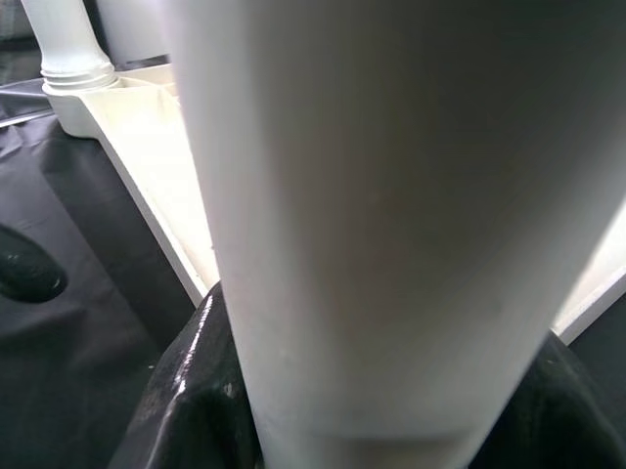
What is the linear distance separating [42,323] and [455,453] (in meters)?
0.19

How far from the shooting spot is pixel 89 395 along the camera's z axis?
0.503 feet

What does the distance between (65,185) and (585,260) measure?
0.31 m

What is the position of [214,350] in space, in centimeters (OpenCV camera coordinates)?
(-1.5, 1.9, 6.1)

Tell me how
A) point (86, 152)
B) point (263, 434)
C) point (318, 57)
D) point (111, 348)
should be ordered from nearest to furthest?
point (318, 57)
point (263, 434)
point (111, 348)
point (86, 152)

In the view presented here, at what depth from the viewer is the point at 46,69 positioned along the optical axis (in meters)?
0.31

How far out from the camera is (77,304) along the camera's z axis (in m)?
0.19

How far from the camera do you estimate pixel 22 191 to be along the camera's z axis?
269 millimetres

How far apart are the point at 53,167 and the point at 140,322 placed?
188mm

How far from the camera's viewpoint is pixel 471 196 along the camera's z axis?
0.05 metres

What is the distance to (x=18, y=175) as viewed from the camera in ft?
0.94

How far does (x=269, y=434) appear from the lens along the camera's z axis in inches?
2.46

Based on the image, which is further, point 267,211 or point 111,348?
point 111,348

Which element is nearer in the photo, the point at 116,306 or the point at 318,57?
the point at 318,57

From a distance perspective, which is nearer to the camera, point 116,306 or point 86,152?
point 116,306

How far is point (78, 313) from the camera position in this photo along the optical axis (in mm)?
184

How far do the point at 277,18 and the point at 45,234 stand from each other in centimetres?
24.1

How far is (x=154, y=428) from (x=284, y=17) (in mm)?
54

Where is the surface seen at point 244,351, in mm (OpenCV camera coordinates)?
(-10, 18, 60)

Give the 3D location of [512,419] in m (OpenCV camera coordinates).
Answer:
(0.030, 0.029, 0.061)

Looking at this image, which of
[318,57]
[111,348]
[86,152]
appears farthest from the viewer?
[86,152]

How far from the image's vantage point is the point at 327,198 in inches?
1.96

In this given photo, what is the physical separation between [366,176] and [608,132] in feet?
0.09
